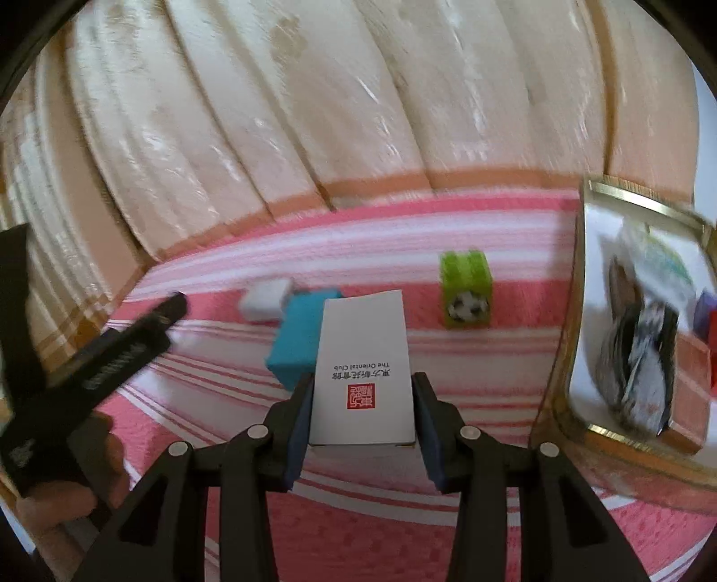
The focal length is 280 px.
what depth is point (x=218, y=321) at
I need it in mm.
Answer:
Around 258 mm.
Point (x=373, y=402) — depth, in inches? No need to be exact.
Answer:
4 in, roughly.
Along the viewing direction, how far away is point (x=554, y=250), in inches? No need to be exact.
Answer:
8 in.
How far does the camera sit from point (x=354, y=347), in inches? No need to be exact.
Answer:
5 in.
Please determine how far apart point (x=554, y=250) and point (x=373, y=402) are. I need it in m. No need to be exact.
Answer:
roughly 0.21 m
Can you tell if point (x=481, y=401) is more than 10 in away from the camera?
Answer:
nope
